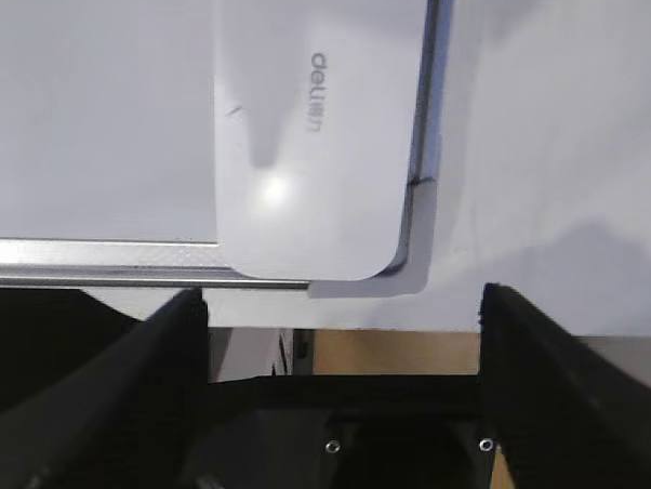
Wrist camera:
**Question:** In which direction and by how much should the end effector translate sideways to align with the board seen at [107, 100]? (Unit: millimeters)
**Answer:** left by 82

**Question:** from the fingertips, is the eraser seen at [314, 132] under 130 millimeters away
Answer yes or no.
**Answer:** Yes

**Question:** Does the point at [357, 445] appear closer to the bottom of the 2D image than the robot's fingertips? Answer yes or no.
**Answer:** Yes

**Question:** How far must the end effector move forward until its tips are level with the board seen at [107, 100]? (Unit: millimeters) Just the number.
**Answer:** 93

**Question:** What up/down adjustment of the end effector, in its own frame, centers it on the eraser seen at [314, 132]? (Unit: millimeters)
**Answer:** up by 28

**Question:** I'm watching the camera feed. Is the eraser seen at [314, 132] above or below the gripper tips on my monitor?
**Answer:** Above

